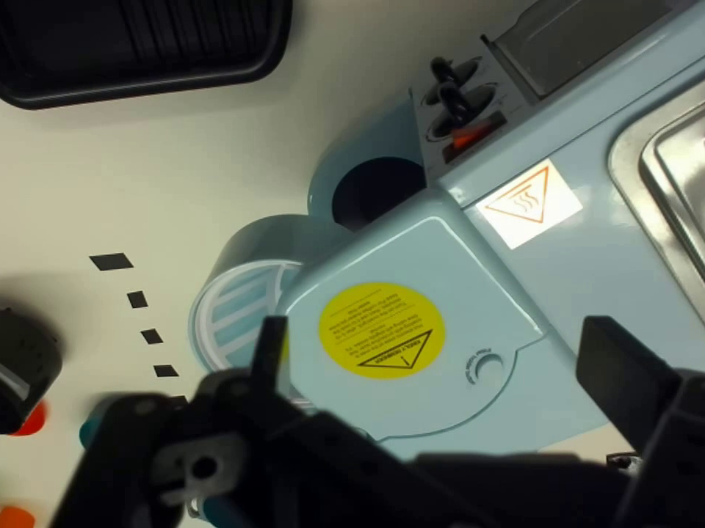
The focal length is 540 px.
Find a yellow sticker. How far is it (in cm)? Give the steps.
Position in the image: (381, 327)
Edge pixels: (319, 330), (444, 330)
Apparent size = 444 − 319 = 125 px
Real size ≈ 6.6 cm
Distance = focal length × real size / apparent size = 540 × 6.6 / 125 = 28.5 cm
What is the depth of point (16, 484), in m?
0.757
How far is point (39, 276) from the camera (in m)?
0.541
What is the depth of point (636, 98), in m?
0.213
